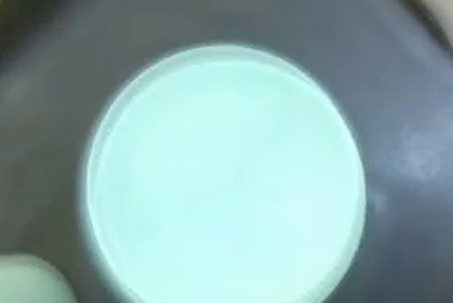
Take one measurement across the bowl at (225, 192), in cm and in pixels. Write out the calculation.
True size ≈ 11.8 cm
Edges: (80, 193), (364, 193)
Apparent size = 364 − 80 = 284 px
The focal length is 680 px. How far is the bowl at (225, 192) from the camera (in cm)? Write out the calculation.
Distance = focal length × true size ÷ apparent size = 680 × 11.8 ÷ 284 = 28.3 cm
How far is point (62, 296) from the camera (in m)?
0.323
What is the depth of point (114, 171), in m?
0.278
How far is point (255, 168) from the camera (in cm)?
26.6
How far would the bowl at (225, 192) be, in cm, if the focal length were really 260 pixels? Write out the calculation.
Distance = focal length × true size ÷ apparent size = 260 × 11.8 ÷ 284 = 10.8 cm
